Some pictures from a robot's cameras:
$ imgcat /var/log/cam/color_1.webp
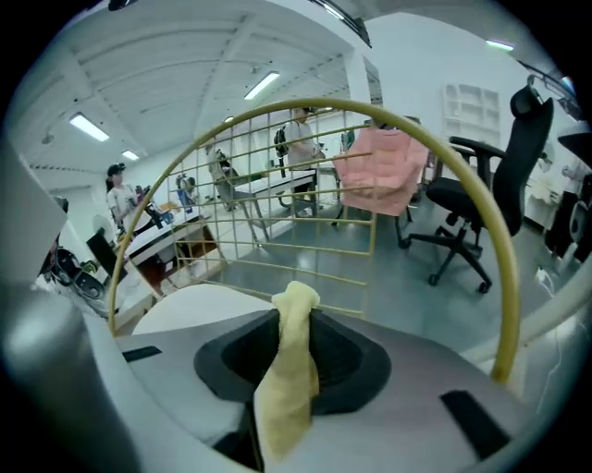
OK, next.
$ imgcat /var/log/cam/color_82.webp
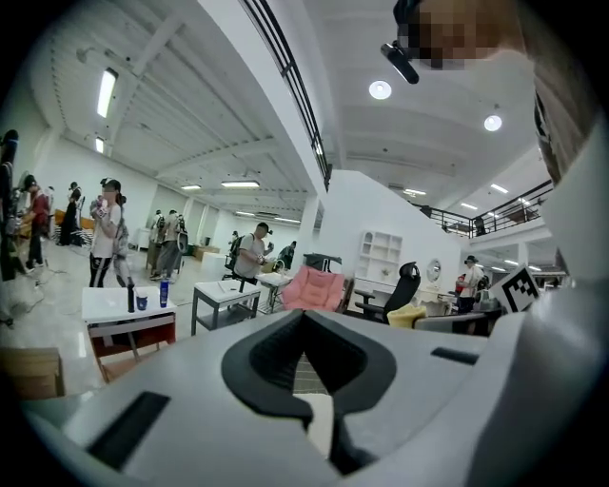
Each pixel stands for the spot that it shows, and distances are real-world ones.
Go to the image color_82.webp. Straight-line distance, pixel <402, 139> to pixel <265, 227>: 615.4 centimeters.
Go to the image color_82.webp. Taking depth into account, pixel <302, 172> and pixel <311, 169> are 24.9 centimeters apart.
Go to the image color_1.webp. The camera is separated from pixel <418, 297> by 54.8 centimeters.
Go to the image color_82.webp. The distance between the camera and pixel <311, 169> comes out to 248.7 centimeters.
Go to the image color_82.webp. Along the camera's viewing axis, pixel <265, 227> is 245.9 centimeters out.
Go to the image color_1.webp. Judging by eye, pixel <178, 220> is 73.3 centimeters from the camera.
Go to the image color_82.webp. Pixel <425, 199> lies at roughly 601.7 centimeters from the camera.
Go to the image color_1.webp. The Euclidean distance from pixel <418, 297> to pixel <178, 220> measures 146.5 centimeters.
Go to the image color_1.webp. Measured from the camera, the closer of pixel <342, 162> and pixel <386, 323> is pixel <386, 323>.
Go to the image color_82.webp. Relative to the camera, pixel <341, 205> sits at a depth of 386.0 centimeters.
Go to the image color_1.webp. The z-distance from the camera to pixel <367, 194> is 87.6 centimeters.
